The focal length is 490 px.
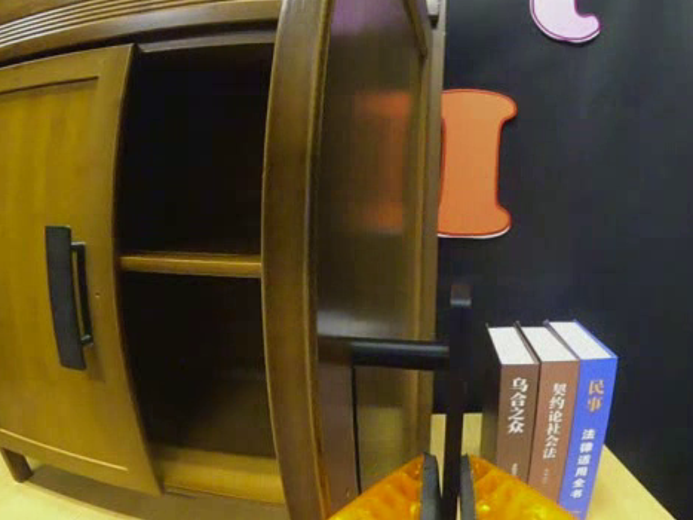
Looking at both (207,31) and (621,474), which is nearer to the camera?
(207,31)

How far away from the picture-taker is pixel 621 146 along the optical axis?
697 mm

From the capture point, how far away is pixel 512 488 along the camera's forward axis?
110mm

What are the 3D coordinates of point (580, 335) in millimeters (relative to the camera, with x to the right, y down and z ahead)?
(216, 83, 402)

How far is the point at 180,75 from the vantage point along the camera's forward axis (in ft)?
1.419

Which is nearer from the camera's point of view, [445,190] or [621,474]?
[621,474]

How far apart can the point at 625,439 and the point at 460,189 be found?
0.615 m

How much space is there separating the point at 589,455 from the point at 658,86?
0.744m

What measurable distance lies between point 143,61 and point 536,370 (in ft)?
1.456

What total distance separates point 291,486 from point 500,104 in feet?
2.363

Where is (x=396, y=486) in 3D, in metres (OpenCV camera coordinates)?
(0.011, 0.072, 0.120)

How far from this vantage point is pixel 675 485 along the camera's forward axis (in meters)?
0.683

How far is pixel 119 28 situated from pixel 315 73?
0.328m

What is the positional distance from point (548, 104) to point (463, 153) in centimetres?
18.3

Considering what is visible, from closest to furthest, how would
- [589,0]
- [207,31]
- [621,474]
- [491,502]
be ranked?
[491,502] < [207,31] < [621,474] < [589,0]

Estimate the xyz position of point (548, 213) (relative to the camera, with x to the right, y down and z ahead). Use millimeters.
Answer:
(326, -85, 721)

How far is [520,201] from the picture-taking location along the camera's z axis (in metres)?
0.725

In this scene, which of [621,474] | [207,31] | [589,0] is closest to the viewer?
[207,31]

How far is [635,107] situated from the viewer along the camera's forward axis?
68.9 centimetres

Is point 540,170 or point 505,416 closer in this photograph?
point 505,416

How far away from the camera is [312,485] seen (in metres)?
0.152

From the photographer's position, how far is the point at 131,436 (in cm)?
38.5

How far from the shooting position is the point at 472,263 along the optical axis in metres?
0.741
